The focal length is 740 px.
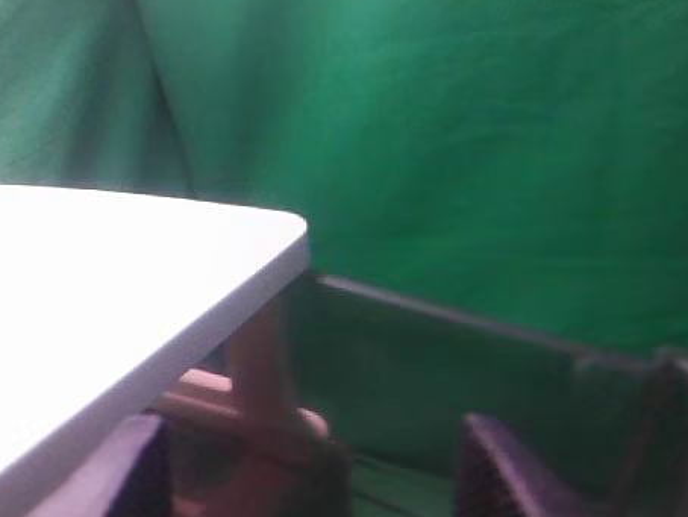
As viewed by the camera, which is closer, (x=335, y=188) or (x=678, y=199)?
(x=678, y=199)

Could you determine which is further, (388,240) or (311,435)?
(388,240)

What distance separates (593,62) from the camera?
393 millimetres

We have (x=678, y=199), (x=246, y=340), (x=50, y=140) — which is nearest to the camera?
(x=246, y=340)

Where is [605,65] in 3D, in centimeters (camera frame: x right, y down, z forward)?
(13.2, -9.8, 39.1)

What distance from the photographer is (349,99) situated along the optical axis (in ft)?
1.53

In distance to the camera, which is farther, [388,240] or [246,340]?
[388,240]

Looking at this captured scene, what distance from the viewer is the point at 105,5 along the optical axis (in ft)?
1.61

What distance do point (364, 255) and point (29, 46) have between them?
0.25 m

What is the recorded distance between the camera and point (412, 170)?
1.529ft

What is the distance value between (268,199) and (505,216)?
0.549ft

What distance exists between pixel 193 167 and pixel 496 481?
1.592 feet

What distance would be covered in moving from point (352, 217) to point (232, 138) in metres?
0.10

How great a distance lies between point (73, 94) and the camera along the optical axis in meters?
0.49

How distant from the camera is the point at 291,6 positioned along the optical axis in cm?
45.9

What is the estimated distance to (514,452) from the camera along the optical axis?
10.3cm

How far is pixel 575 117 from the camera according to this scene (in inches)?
16.16

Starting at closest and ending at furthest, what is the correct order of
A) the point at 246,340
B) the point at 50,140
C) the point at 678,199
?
the point at 246,340, the point at 678,199, the point at 50,140

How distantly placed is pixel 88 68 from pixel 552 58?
0.29 meters

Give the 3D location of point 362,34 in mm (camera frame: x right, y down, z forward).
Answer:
(11, -132, 444)

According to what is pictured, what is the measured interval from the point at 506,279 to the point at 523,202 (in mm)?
51

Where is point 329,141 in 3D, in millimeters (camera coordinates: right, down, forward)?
(-10, -76, 486)

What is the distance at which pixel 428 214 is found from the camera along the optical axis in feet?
1.56
